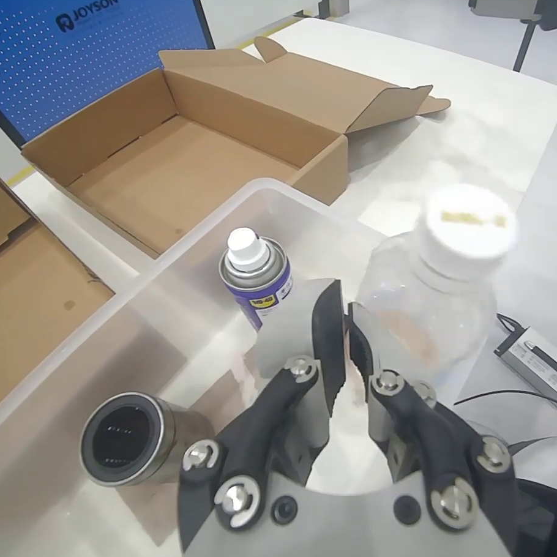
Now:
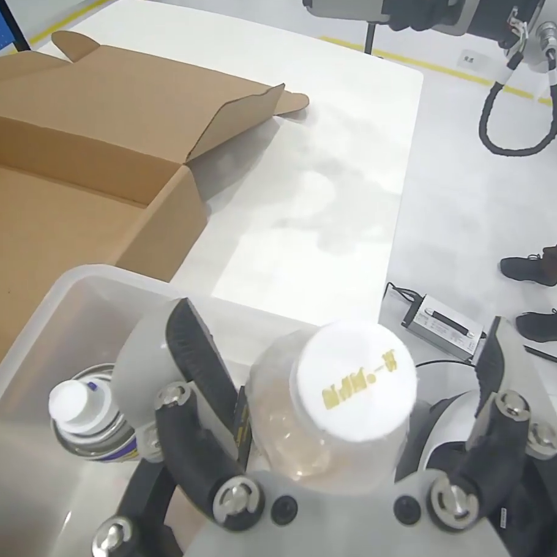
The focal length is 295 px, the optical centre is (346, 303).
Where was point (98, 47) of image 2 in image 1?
[286, 53]
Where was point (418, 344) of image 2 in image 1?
[509, 376]
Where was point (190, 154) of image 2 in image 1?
[349, 127]
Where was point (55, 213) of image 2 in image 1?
[239, 165]
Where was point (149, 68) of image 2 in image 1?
[322, 72]
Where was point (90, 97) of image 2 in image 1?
[280, 85]
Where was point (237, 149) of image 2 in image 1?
[380, 137]
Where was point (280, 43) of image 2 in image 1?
[432, 58]
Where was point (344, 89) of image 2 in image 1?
[485, 98]
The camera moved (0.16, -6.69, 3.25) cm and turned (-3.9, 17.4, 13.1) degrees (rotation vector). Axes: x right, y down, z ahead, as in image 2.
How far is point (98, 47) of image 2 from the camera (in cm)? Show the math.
In image 1: (286, 53)
Lens distortion: too large to triangulate
Depth ≈ 40.1 cm
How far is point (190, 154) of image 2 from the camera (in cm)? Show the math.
In image 1: (349, 127)
Lens distortion: small
Without the rotation = (349, 127) rotated by (3.9, -17.4, -13.1) degrees = (207, 101)
Parallax in y = 101 - 154 = -53 px
Pixels from centre = 101 - 303 = -202 px
Depth = (focal length · move down - pixels from centre · move ahead) / parallax = (295 · (-6.69) - (-202) · 3.25) / (-53) = (-1973.55 - (-656.5)) / (-53) = -1317.05 / (-53) = 24.8 cm
